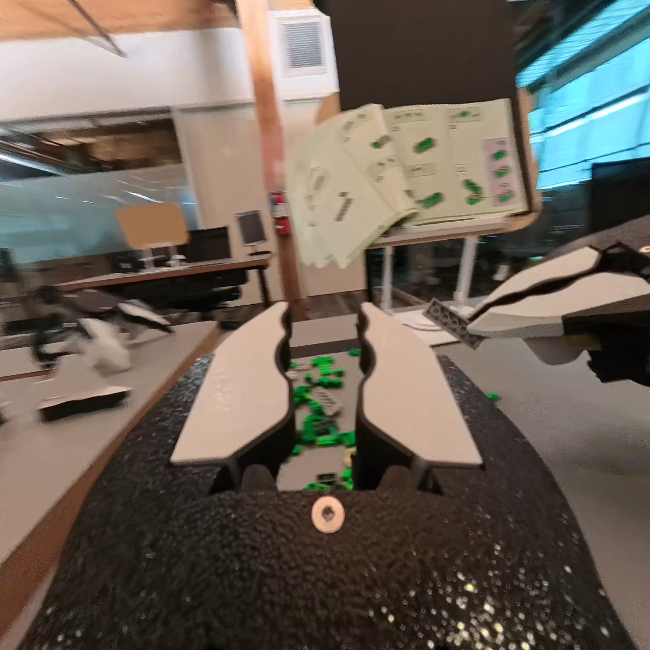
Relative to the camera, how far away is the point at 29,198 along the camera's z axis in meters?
3.274

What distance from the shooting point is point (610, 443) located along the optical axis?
0.686ft

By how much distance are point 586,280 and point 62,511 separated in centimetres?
36.7

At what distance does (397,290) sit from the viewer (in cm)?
369.8

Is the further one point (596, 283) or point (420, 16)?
point (420, 16)

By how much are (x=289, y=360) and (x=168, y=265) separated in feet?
6.342

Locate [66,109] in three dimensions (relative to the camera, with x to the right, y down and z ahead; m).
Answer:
(-2.842, -2.370, 2.994)

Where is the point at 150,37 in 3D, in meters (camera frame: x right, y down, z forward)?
(-1.833, -3.030, 2.869)

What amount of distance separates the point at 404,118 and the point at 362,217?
183 millimetres

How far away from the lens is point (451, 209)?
404 mm

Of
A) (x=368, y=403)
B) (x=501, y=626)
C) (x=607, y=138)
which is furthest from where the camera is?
(x=607, y=138)

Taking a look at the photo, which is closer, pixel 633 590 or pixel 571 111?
pixel 633 590

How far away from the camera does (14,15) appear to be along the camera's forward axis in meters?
2.689

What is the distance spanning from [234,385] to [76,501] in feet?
0.691

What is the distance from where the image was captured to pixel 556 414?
245 mm

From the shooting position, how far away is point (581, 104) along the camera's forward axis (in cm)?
377.5

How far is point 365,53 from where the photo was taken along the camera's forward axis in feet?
1.313
